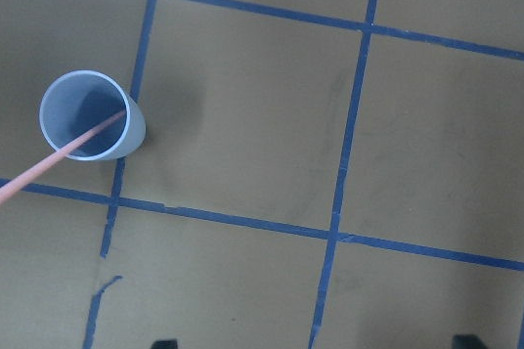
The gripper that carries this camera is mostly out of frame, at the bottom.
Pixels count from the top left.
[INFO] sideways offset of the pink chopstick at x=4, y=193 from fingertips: left 19.7 cm
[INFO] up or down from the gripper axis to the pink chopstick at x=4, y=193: up
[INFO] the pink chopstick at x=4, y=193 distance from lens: 30.5 cm
